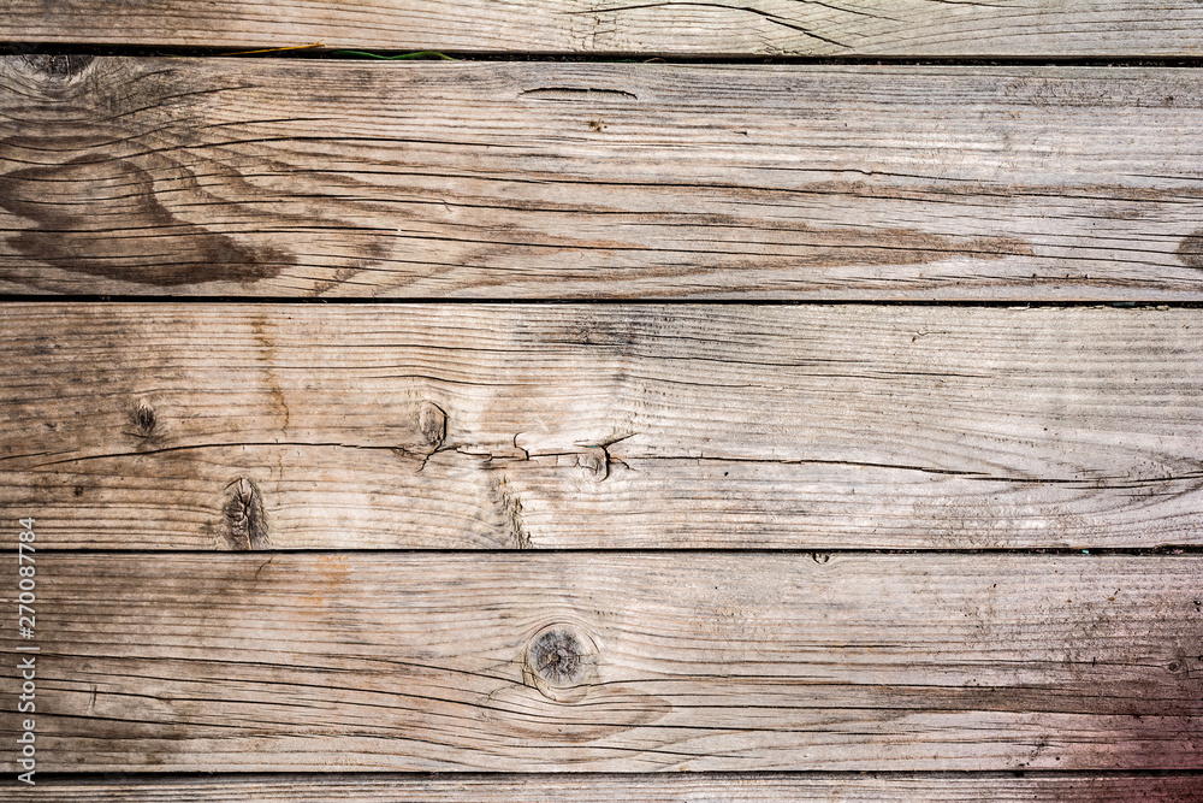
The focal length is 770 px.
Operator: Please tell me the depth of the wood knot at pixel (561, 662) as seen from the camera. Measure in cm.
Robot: Roughly 42.0 centimetres.
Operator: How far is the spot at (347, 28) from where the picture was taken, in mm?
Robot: Somewhere near 415 millimetres.
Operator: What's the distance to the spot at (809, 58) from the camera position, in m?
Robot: Looks like 0.419 metres.
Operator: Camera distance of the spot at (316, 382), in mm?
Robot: Roughly 414 millimetres.
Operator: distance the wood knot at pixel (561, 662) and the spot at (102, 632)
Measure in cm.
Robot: Straight line: 24.9 centimetres.
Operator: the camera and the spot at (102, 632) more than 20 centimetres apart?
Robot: yep
